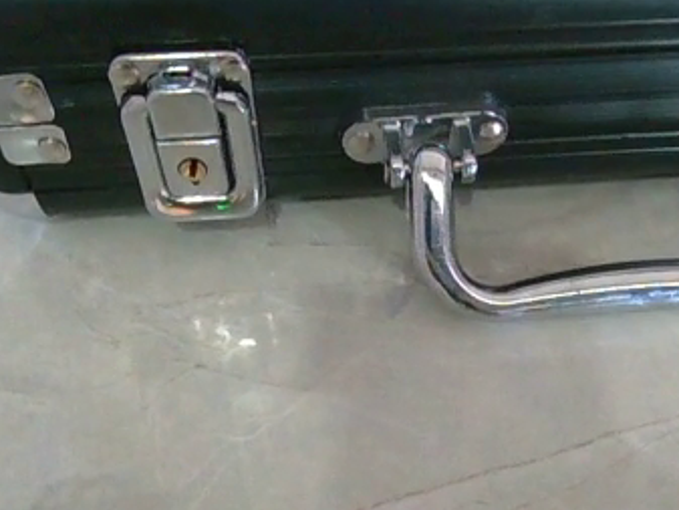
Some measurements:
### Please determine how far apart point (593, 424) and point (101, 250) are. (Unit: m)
About 0.120 metres, straight-line.

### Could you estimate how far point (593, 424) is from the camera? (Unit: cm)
Maybe 15.7 centimetres.

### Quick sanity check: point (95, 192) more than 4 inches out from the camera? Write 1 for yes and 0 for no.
1

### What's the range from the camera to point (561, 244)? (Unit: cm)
I'd estimate 18.8 centimetres.

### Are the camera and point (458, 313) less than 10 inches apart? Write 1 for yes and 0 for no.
1

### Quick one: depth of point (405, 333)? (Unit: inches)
Its depth is about 6.9 inches.

